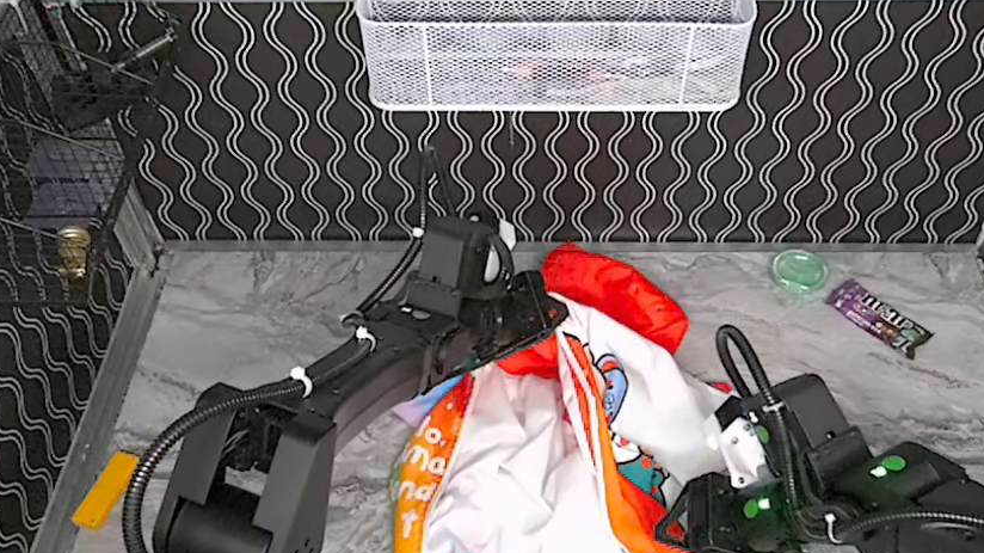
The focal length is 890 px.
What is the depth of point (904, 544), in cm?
58.0
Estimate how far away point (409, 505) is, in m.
0.95
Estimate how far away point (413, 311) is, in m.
0.77
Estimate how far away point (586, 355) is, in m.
0.97
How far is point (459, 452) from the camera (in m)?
0.99
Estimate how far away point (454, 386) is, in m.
1.05
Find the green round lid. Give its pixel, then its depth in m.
(804, 276), 1.180 m
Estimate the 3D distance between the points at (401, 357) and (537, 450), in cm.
29.4
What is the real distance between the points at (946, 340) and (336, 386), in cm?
83.0
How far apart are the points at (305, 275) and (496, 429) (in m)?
0.39
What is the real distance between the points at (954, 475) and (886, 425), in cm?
47.3
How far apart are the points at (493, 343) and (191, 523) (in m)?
0.37
